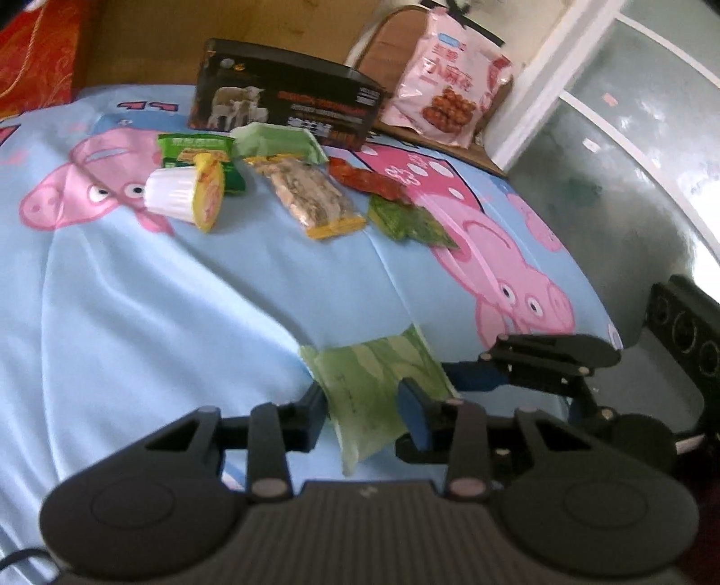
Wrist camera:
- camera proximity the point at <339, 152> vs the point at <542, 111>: point at <339, 152>
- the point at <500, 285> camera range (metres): 0.316
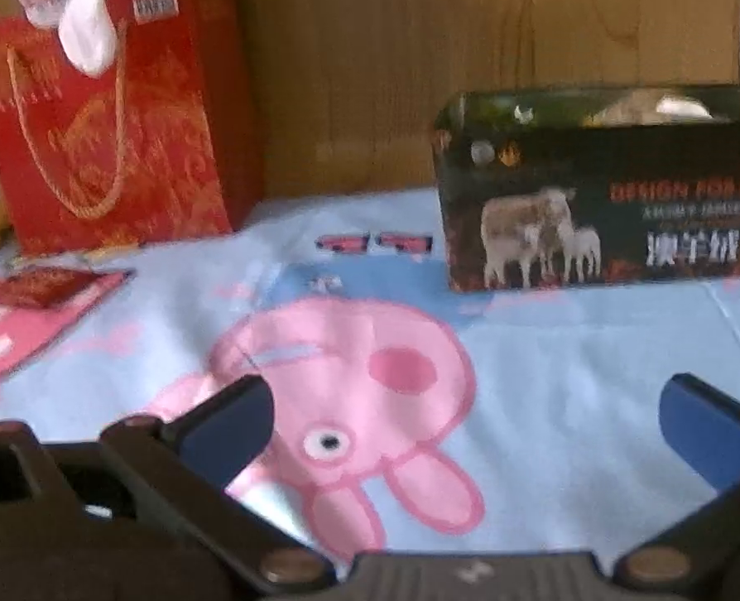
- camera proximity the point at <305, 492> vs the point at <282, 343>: point at <305, 492>
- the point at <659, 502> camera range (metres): 0.174
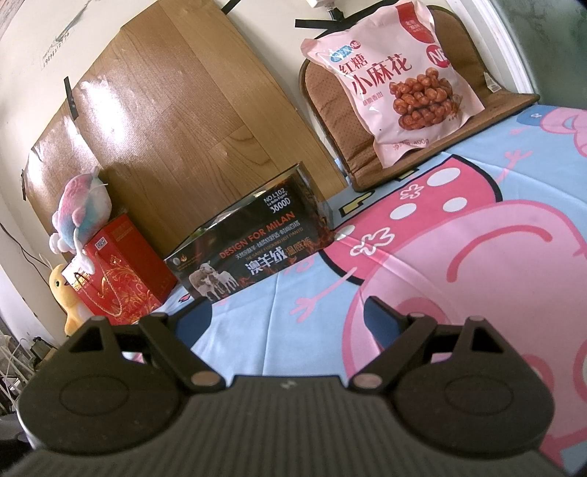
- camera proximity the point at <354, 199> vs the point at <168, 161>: point at <354, 199>
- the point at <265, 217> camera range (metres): 0.286
